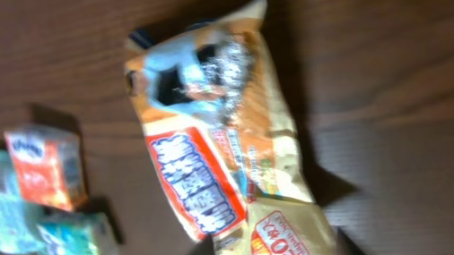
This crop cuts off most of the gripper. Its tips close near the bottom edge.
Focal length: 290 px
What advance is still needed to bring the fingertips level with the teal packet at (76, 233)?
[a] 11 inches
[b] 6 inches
b
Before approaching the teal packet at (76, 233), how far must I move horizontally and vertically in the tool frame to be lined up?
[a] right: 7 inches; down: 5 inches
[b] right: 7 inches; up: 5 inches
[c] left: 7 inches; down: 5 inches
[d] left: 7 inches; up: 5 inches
c
